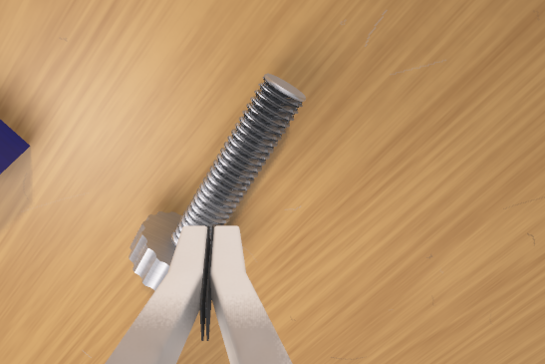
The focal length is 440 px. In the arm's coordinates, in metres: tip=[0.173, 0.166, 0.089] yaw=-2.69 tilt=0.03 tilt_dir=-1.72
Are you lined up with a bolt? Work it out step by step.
Bolt: pixel (220, 179)
Going straight down, the gripper lands at: (213, 207)
Gap right in the image ≈ 0.004 m
Gap up in the image ≈ 0.013 m
Image right, in the arm's axes = (cos(yaw), sin(yaw)) = (cos(-2.69), sin(-2.69)) = (-0.900, -0.436)
Image up, in the arm's axes = (-sin(yaw), cos(yaw)) = (0.436, -0.900)
Move = gap right · image right + gap up · image up = 0.004 · (-0.900, -0.436) + 0.013 · (0.436, -0.900) = (0.002, -0.013) m
New position = tip + move = (0.173, 0.166) + (0.002, -0.013) = (0.175, 0.153) m
Distance to move = √(0.002² + (-0.013)²) = 0.013 m
Lined up (within 0.02 m)? 0.013 < 0.02, so yes
